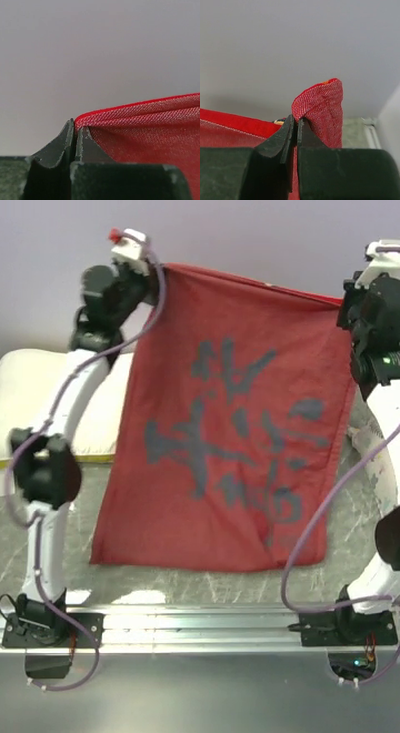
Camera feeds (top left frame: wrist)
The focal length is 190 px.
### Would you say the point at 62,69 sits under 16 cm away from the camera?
no

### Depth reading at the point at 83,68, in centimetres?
27.1 cm

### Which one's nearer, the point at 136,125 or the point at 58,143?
the point at 58,143

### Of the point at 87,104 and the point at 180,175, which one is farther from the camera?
the point at 87,104

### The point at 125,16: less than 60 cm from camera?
yes

